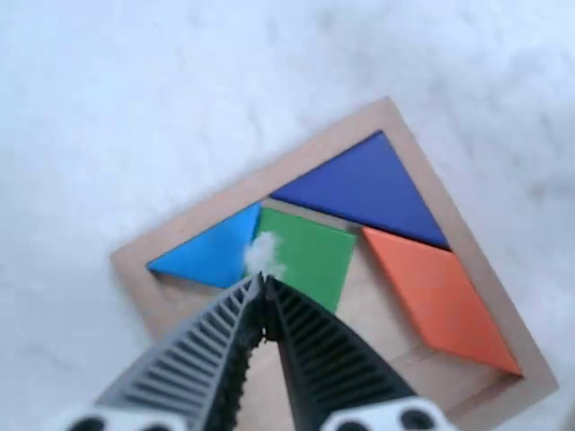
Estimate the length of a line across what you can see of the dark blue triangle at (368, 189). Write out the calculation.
True size ≈ 3.3 cm
Edge pixels: (359, 223), (384, 135)
Size in the image = sqrt((384 - 359)^2 + (223 - 135)^2) = 91 px
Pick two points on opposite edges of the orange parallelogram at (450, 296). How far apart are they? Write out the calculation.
True size ≈ 2.5 cm
Edge pixels: (412, 319), (472, 284)
Size in the image = sqrt((472 - 412)^2 + (319 - 284)^2) = 69 px
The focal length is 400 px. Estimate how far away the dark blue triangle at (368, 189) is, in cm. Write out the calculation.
Depth = focal length * true size / size in the image = 400 * 3.3 / 91 = 14.5 cm
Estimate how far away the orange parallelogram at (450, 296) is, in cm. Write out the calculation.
Depth = focal length * true size / size in the image = 400 * 2.5 / 69 = 14.5 cm
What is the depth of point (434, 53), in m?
0.16
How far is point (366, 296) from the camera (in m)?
0.15
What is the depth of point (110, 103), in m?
0.15
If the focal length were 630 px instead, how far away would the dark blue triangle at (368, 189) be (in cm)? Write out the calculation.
Depth = focal length * true size / size in the image = 630 * 3.3 / 91 = 22.8 cm
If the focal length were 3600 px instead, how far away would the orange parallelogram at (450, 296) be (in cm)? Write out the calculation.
Depth = focal length * true size / size in the image = 3600 * 2.5 / 69 = 130.4 cm
